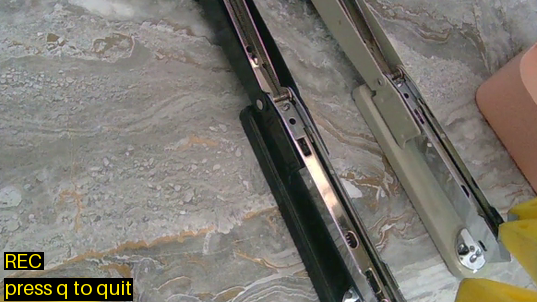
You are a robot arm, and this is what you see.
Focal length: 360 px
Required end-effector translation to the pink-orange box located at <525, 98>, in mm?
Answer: right: 176, then up: 4, then forward: 181
